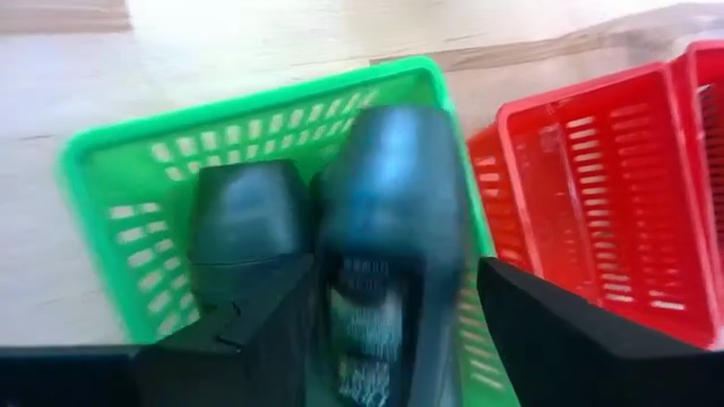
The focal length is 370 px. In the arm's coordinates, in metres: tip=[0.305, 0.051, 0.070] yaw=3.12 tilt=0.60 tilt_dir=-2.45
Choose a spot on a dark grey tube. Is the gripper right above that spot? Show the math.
Dark grey tube: at (385, 204)
Going straight down, the gripper lands at: (398, 270)
Gap right in the picture ≈ -0.009 m
Gap up in the picture ≈ 0.020 m
Picture right, in the arm's axes = (cos(yaw), sin(yaw)) = (cos(3.12), sin(3.12)) = (-1.000, 0.022)
Picture up, in the arm's axes = (-sin(yaw), cos(yaw)) = (-0.022, -1.000)
Move = gap right × picture right + gap up × picture up = -0.009 × (-1.000, 0.022) + 0.020 × (-0.022, -1.000) = (0.009, -0.020) m
Goal = tip + move = (0.305, 0.051) + (0.009, -0.020) = (0.314, 0.031) m
Distance to move = √(0.009² + (-0.020)²) = 0.022 m
Lined up (within 0.02 m)? 0.022 ≥ 0.02, so no
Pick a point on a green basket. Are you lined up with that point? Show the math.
Green basket: at (227, 113)
Going straight down, the gripper lands at: (398, 270)
Gap right in the picture ≈ -0.047 m
Gap up in the picture ≈ 0.045 m
Picture right, in the arm's axes = (cos(yaw), sin(yaw)) = (cos(3.12), sin(3.12)) = (-1.000, 0.022)
Picture up, in the arm's axes = (-sin(yaw), cos(yaw)) = (-0.022, -1.000)
Move = gap right × picture right + gap up × picture up = -0.047 × (-1.000, 0.022) + 0.045 × (-0.022, -1.000) = (0.046, -0.046) m
Goal = tip + move = (0.305, 0.051) + (0.046, -0.046) = (0.351, 0.005) m
Distance to move = √(0.046² + (-0.046)²) = 0.065 m
Lined up (within 0.02 m)? 0.065 ≥ 0.02, so no
